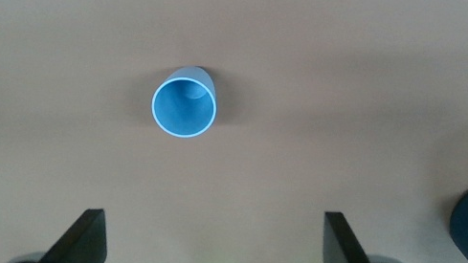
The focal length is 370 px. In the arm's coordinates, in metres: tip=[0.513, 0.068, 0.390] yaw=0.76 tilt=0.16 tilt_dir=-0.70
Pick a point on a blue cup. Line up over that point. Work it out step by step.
Blue cup: at (184, 105)
Spot straight below the gripper: (227, 53)
Offset right in the image: about -0.062 m
Offset up in the image: about -0.069 m
Image right, in the arm's axes = (cos(yaw), sin(yaw)) = (cos(0.76), sin(0.76)) = (0.725, 0.689)
Image up, in the arm's axes = (-sin(yaw), cos(yaw)) = (-0.689, 0.725)
Move = offset right * image right + offset up * image up = -0.062 * (0.725, 0.689) + (-0.069) * (-0.689, 0.725) = (0.003, -0.093) m
New position = tip + move = (0.513, 0.068) + (0.003, -0.093) = (0.516, -0.025) m
Distance to move = sqrt(0.003^2 + (-0.093)^2) = 0.093 m
Lined up before moving (within 0.02 m)? 0.093 >= 0.02, so no
